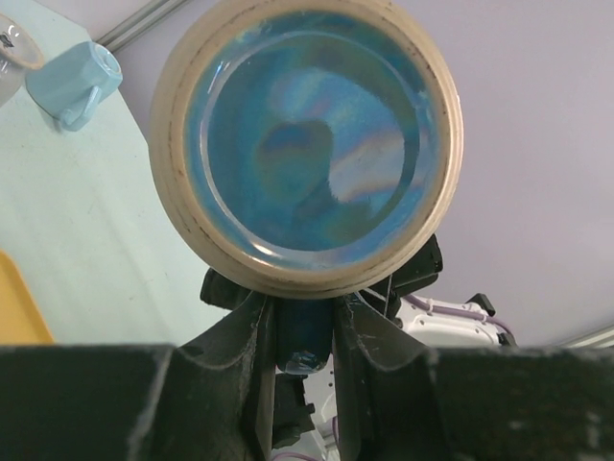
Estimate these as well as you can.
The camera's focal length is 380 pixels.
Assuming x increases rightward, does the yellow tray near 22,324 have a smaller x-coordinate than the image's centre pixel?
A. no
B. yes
B
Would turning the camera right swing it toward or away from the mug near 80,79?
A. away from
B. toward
A
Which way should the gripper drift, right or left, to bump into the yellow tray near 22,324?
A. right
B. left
B
